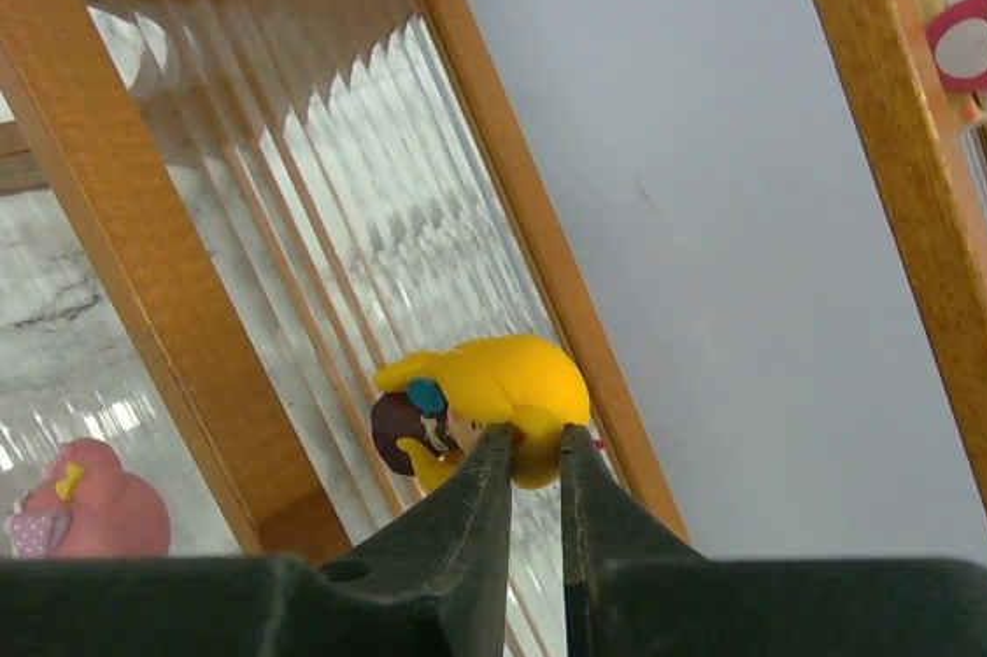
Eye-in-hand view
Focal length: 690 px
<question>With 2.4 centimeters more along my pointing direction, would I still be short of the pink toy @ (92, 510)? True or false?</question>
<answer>false</answer>
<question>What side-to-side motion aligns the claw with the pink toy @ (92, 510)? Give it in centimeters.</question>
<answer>12.9 centimeters left</answer>
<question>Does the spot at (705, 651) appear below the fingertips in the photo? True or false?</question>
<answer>true</answer>
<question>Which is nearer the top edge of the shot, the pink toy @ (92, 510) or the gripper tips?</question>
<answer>the gripper tips</answer>
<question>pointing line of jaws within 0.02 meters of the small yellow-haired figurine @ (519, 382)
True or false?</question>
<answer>true</answer>
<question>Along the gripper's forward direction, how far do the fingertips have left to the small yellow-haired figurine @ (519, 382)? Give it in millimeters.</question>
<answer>10 millimeters</answer>
